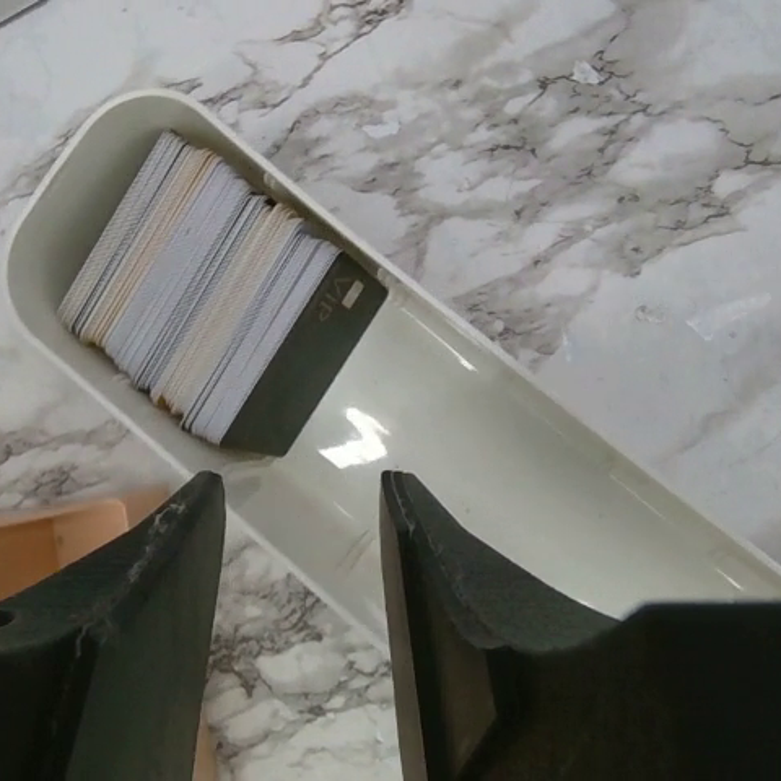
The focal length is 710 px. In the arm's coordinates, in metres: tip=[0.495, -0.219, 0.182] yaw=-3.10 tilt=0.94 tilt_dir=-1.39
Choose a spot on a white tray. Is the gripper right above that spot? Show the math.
White tray: pixel (431, 410)
Where the gripper would land: (391, 462)
Error right in the image ~ 0.018 m
Error up in the image ~ 0.022 m
Image right, in the arm's axes = (cos(yaw), sin(yaw)) = (cos(-3.10), sin(-3.10)) = (-0.999, -0.042)
Image up, in the arm's axes = (-sin(yaw), cos(yaw)) = (0.042, -0.999)
Move = error right * image right + error up * image up = 0.018 * (-0.999, -0.042) + 0.022 * (0.042, -0.999) = (-0.017, -0.023) m
Goal = tip + move = (0.495, -0.219) + (-0.017, -0.023) = (0.478, -0.242) m
Distance to move = sqrt((-0.017)**2 + (-0.023)**2) = 0.029 m
Lined up (within 0.02 m)? 0.029 >= 0.02, so no
